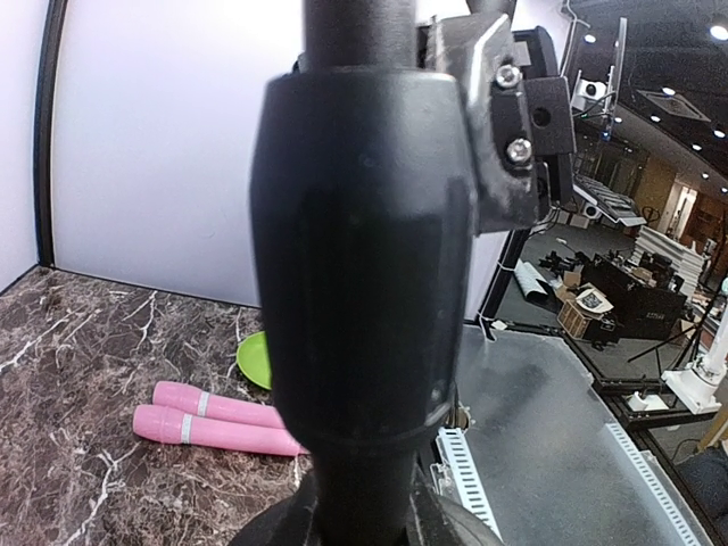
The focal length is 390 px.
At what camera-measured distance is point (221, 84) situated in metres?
0.617

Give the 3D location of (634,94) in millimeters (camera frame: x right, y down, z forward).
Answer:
(3395, -2183, 3541)

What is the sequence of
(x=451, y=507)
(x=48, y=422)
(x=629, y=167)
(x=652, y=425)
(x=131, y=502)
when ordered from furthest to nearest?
(x=629, y=167)
(x=652, y=425)
(x=48, y=422)
(x=131, y=502)
(x=451, y=507)

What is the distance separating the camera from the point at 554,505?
16.80 inches

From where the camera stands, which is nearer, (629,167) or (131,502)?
(131,502)

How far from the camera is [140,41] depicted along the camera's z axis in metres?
0.561

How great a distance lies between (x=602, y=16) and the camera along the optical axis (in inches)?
19.93

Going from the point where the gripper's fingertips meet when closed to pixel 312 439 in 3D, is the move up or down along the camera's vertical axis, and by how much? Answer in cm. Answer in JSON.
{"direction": "up", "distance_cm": 2.8}

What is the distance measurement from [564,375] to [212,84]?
35.91 inches

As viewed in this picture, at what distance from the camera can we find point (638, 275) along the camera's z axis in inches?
115.13

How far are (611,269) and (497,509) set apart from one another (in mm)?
3434

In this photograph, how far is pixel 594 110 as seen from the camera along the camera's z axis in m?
0.631

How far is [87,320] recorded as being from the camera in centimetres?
55.1

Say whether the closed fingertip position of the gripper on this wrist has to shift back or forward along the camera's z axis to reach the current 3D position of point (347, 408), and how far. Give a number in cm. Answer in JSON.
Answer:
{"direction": "back", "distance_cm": 3.9}

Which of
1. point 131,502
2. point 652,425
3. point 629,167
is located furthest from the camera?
point 629,167

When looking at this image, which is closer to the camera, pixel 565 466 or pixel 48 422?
pixel 48 422

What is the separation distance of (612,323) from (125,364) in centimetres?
336.8

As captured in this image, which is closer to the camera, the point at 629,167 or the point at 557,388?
the point at 557,388

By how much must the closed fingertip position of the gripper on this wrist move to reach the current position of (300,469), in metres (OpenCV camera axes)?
(-0.067, 0.179, 0.335)

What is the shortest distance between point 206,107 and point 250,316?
395 millimetres

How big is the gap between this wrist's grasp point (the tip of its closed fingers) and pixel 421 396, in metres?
0.052

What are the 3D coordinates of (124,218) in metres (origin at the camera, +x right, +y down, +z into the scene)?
(-0.471, -0.115, 0.700)

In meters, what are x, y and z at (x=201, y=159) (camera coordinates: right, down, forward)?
(-0.285, -0.215, 0.670)

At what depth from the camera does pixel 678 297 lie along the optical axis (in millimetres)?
2820

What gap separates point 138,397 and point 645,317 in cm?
381.2

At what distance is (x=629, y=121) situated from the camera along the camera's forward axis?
11.788ft

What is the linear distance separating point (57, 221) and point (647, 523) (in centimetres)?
124.6
